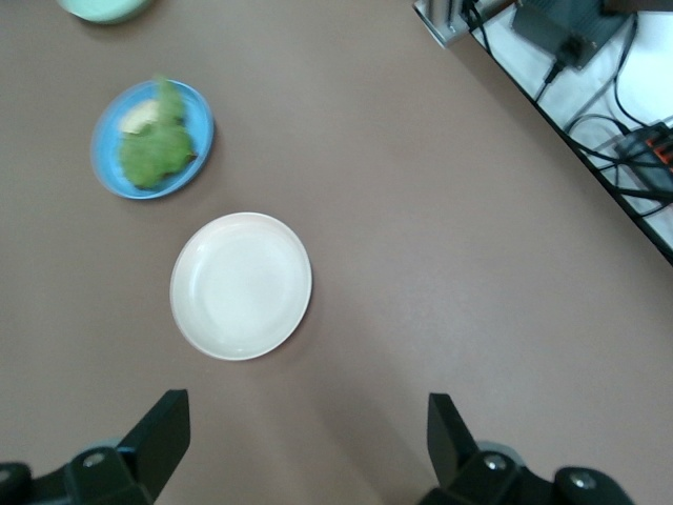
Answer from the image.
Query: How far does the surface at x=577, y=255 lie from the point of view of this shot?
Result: 496 mm, roughly.
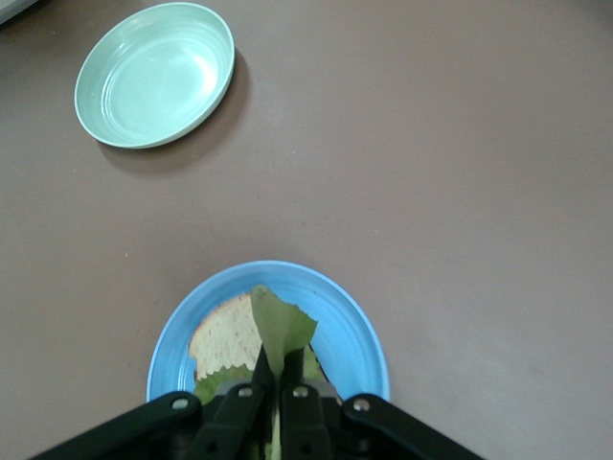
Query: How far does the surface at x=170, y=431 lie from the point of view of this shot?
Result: 102 mm, roughly.
